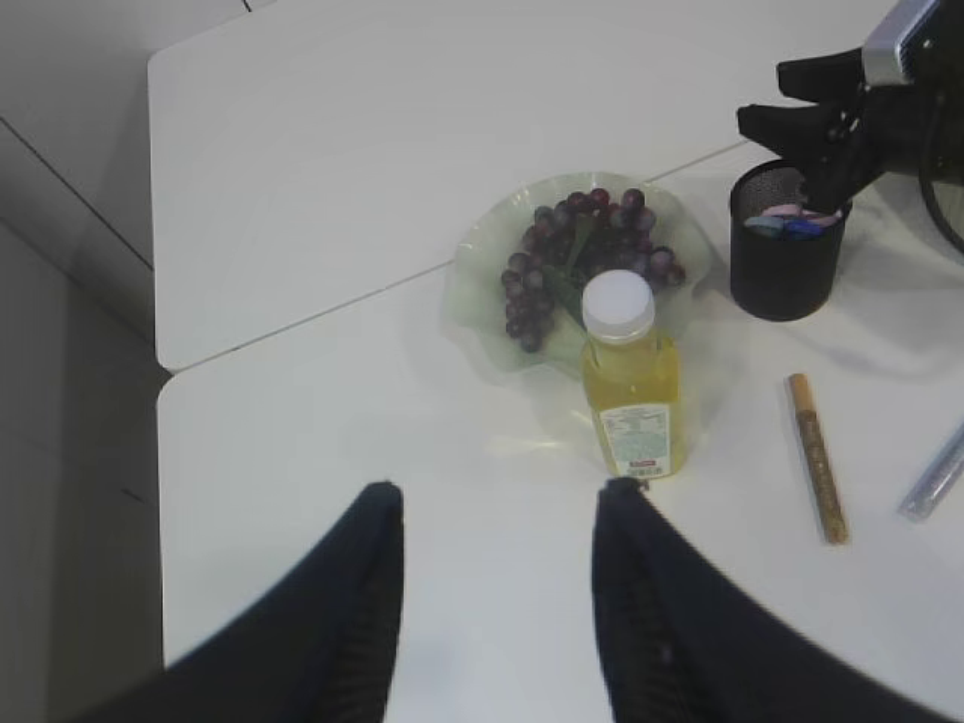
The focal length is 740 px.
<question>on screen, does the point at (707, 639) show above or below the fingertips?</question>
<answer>below</answer>
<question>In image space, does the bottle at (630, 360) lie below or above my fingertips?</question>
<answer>above</answer>
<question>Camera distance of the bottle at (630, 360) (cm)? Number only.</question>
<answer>43.7</answer>
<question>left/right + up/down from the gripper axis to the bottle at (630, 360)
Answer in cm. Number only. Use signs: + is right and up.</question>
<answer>[+8.3, -9.7]</answer>
